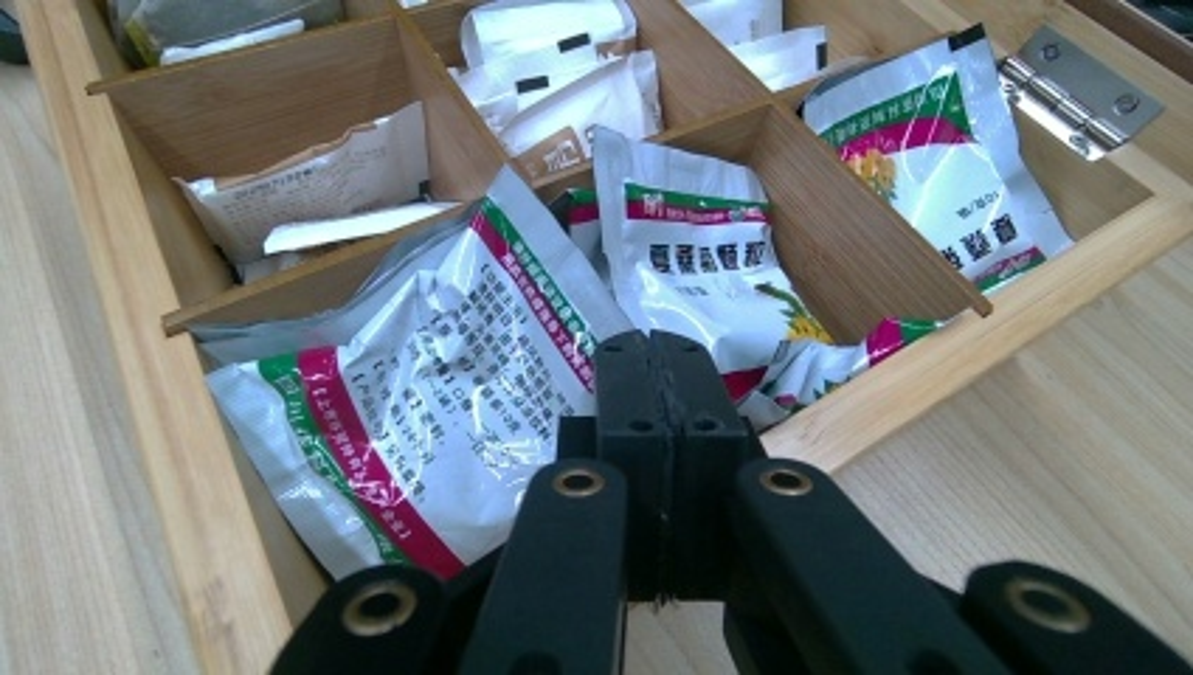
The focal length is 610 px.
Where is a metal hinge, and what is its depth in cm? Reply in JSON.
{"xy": [1081, 102], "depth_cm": 16.4}
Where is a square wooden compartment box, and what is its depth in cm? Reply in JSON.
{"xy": [203, 119], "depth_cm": 14.8}
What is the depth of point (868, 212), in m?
0.139
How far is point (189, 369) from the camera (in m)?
0.103
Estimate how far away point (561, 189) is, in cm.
13.2
